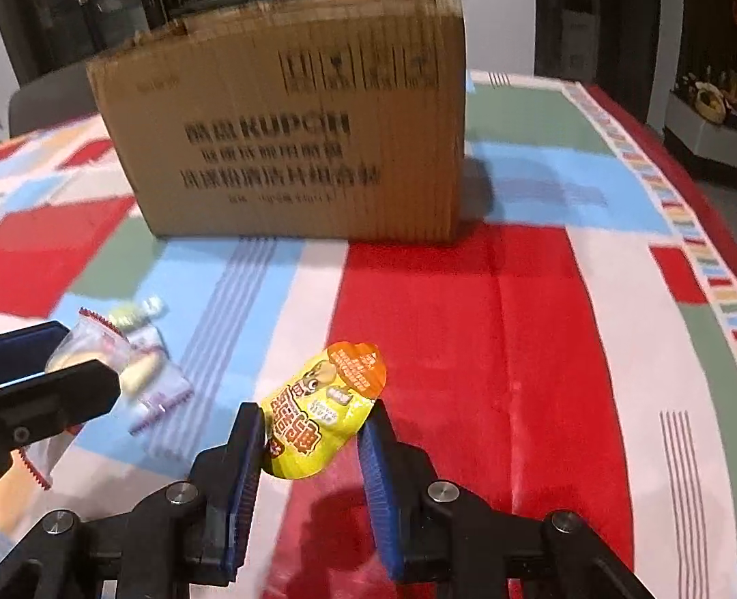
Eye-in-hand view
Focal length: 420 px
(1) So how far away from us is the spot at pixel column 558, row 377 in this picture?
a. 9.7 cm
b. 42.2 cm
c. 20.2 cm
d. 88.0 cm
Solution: c
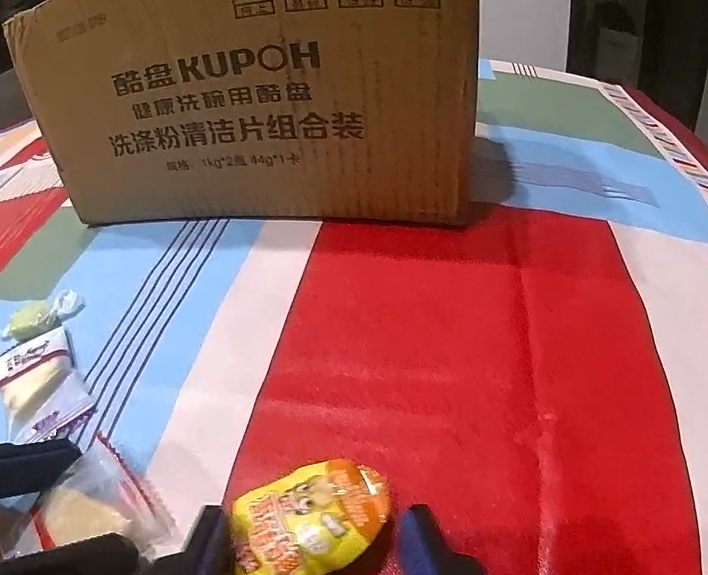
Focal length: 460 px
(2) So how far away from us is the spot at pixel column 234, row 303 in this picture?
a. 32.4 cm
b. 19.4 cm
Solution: b
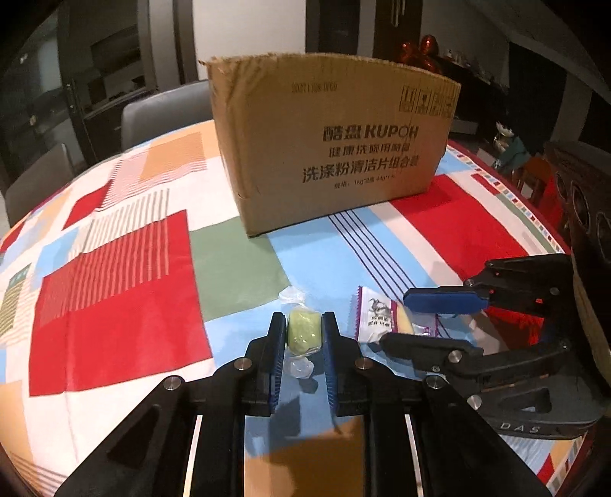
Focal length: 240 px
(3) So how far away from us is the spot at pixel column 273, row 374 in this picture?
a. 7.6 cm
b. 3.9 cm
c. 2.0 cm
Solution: a
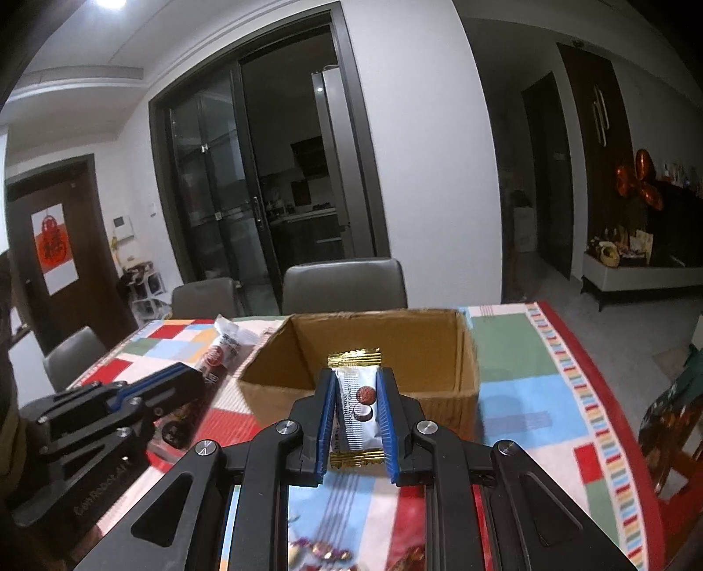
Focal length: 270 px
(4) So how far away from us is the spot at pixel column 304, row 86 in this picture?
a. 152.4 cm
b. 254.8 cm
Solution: b
